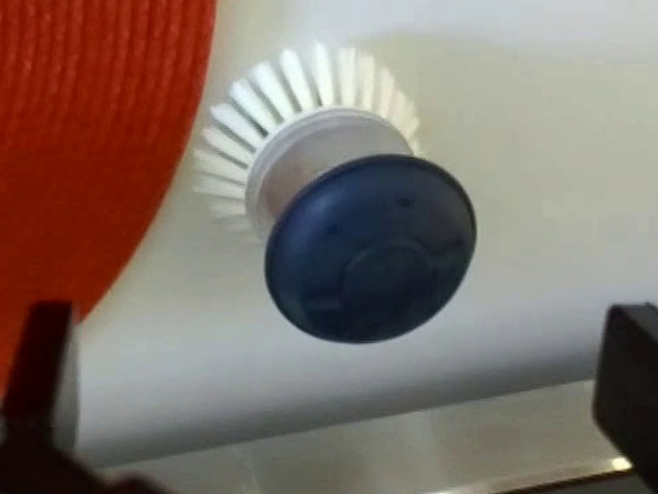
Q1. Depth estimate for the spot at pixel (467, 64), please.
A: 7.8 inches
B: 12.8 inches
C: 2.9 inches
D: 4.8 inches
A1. B: 12.8 inches

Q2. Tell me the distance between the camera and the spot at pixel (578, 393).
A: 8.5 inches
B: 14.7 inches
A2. B: 14.7 inches

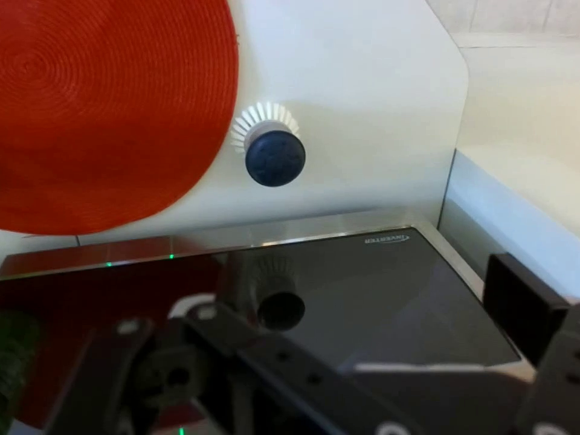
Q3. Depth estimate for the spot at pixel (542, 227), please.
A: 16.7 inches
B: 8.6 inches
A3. A: 16.7 inches

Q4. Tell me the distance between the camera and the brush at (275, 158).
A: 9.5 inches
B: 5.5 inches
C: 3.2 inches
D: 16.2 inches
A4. D: 16.2 inches

